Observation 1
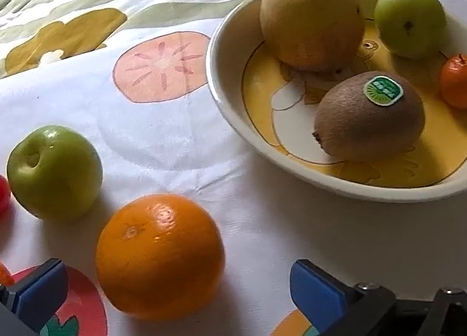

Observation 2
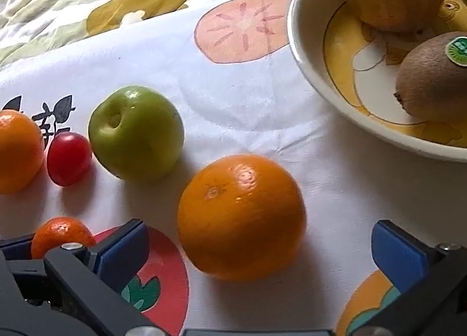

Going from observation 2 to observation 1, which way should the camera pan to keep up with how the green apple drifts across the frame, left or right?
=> left
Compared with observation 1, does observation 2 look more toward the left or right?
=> left
